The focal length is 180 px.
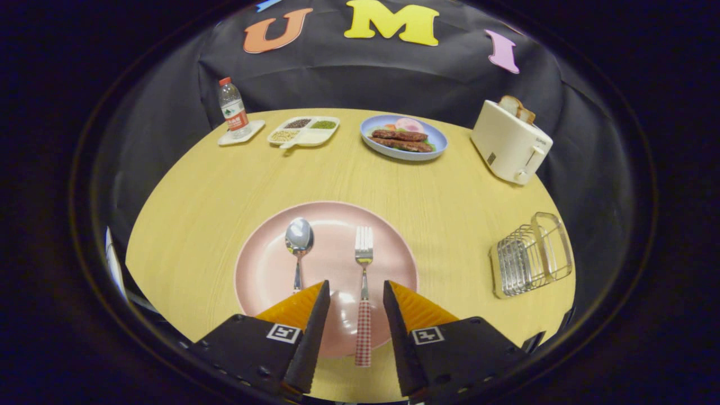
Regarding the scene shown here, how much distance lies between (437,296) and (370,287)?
0.084 meters

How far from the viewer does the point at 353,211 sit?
23.1 cm

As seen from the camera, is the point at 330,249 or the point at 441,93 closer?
the point at 330,249

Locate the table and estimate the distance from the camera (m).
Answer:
(214, 185), 0.271 m

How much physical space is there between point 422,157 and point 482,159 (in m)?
0.217

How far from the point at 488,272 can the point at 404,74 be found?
0.732 m

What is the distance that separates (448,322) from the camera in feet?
0.240

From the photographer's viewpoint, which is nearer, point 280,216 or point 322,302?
point 322,302

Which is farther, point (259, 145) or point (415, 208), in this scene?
point (259, 145)

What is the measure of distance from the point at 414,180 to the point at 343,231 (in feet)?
0.566

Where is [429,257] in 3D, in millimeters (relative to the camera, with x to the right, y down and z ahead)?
(84, 76, 218)

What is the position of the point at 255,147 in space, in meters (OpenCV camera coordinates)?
(-0.269, -0.168, 0.364)

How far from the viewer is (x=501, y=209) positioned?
0.281 meters

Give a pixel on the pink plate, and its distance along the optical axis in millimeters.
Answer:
(264, 270), 178 millimeters

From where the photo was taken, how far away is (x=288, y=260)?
19.3 cm

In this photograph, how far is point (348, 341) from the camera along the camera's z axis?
13.4cm

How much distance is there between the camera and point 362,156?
1.154ft

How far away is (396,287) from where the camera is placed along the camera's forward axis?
5.17 inches

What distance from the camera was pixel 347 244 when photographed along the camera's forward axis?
214 mm
